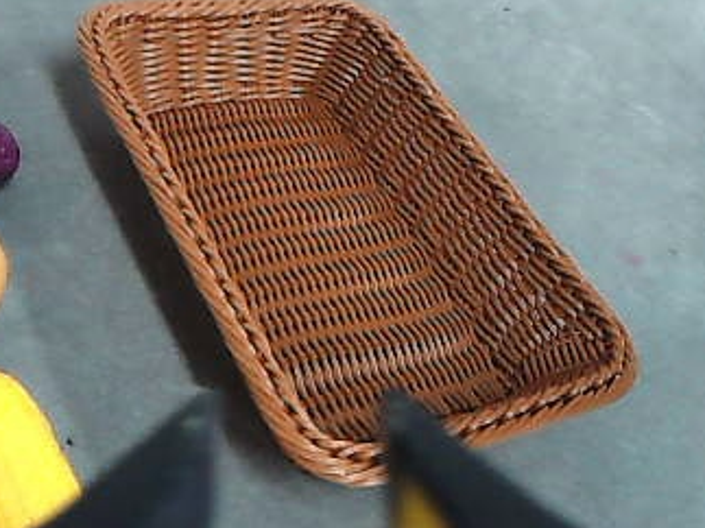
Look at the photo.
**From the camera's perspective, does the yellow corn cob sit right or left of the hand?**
left

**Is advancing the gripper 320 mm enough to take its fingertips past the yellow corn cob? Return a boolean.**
True

